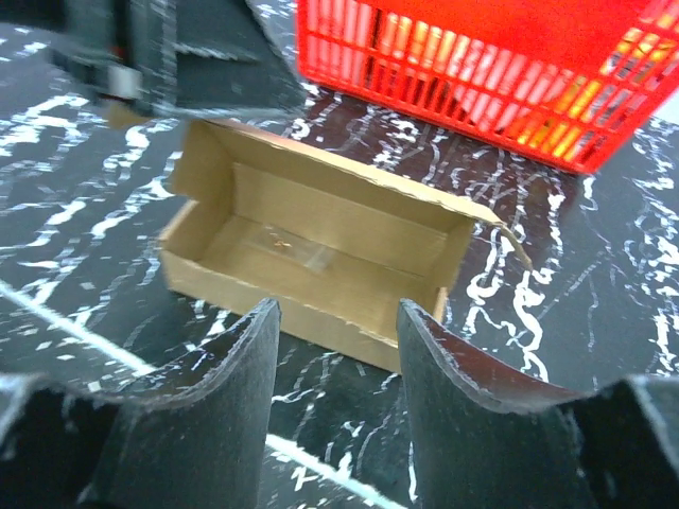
Is it true that the part of the red basket at (550,80) is anywhere but the right half of the image?
no
If you stood in front of the camera looking at it, would the red basket at (550,80) be on your left?
yes
